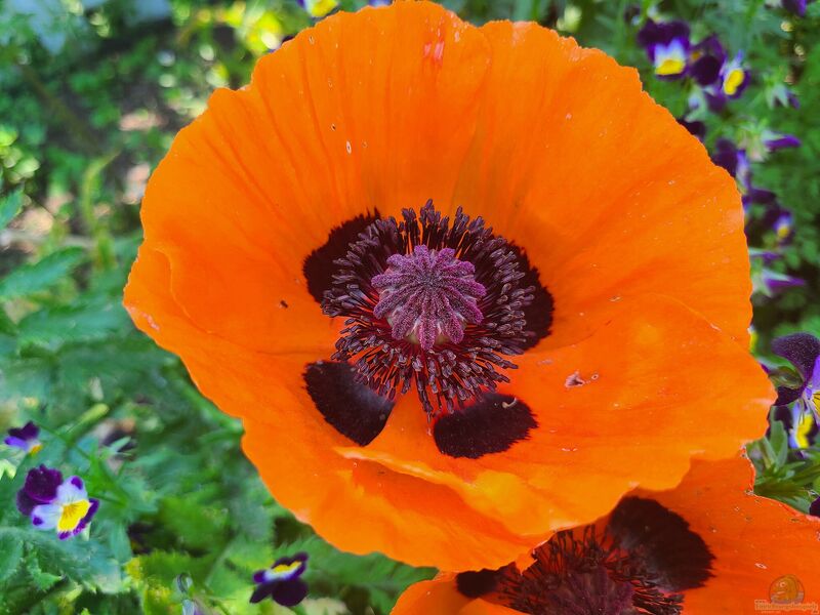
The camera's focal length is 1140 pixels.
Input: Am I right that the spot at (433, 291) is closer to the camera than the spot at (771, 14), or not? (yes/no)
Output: Yes
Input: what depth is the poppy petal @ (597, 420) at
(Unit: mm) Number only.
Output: 252
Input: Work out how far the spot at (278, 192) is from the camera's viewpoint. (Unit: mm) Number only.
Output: 262
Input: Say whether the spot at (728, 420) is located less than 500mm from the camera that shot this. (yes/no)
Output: Yes
